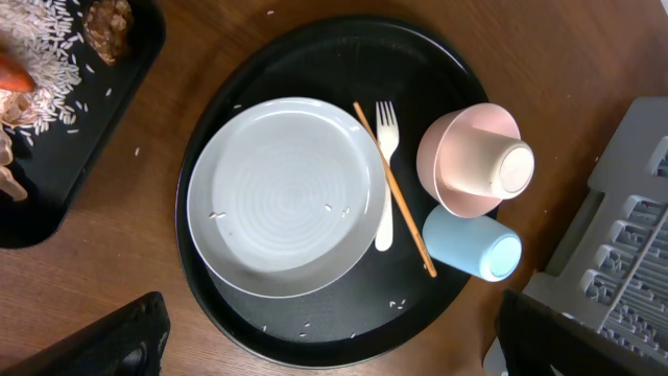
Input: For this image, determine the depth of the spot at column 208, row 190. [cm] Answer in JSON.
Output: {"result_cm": 29.0}
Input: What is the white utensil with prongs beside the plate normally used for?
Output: Picking up food to eat
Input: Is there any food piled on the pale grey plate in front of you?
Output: No, the plate has only a few stray grains on it.
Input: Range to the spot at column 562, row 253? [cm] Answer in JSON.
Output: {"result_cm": 51.3}
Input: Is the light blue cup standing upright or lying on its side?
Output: The light blue cup is lying on its side.
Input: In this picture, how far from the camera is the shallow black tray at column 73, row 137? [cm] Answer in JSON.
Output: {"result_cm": 24.5}
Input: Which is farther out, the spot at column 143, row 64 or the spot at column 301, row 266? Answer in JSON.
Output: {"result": "spot at column 301, row 266"}
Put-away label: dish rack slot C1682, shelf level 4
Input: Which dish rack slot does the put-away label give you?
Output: Slot C1682
